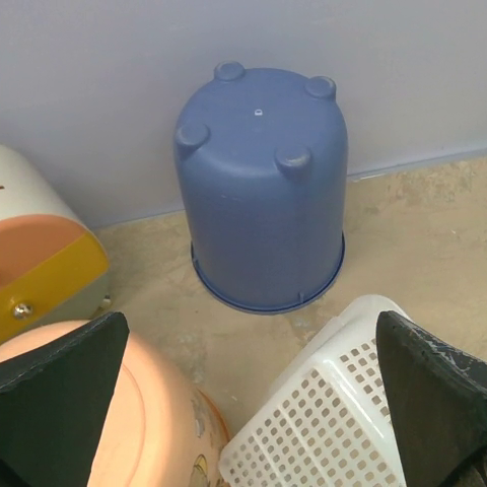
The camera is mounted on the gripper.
<question>How long is a straight line from the fingertips to the large blue container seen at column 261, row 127, in mm?</question>
<answer>The separation between the fingertips and the large blue container measures 352 millimeters.</answer>
